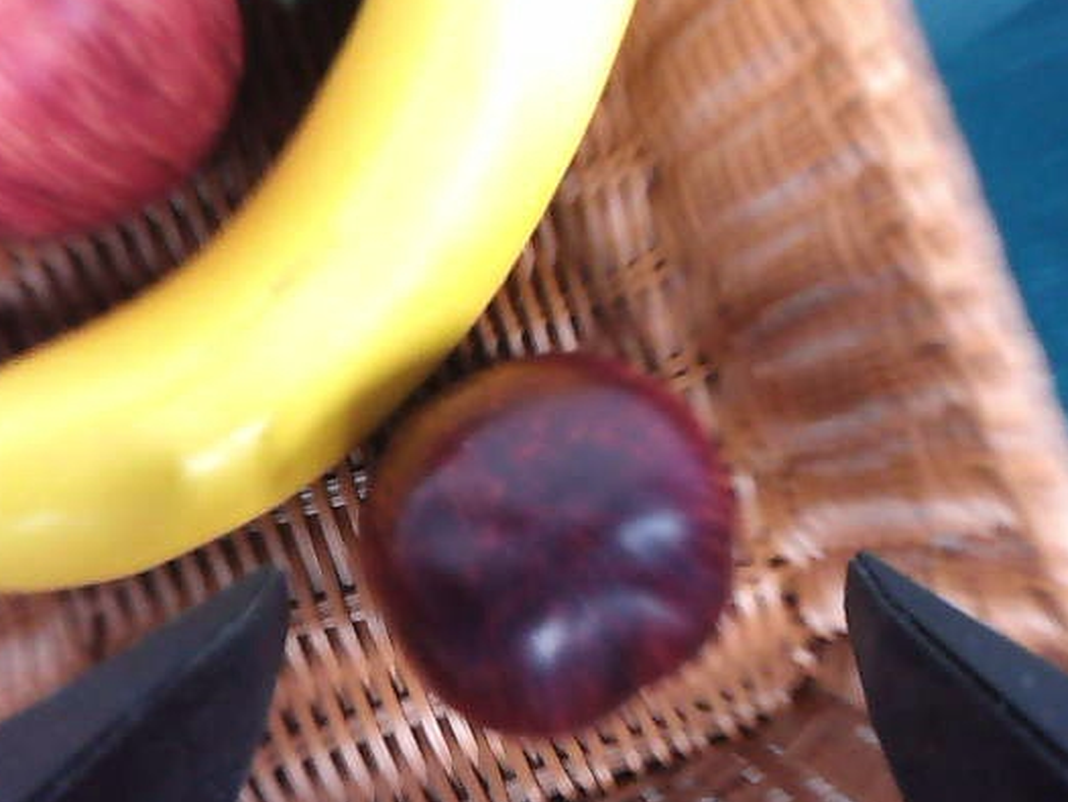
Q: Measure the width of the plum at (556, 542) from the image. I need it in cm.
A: Around 5.7 centimeters
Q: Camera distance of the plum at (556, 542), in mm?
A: Around 126 millimeters
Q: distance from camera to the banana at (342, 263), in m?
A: Around 0.145 meters
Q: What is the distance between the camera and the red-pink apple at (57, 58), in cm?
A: Around 12.5 centimeters
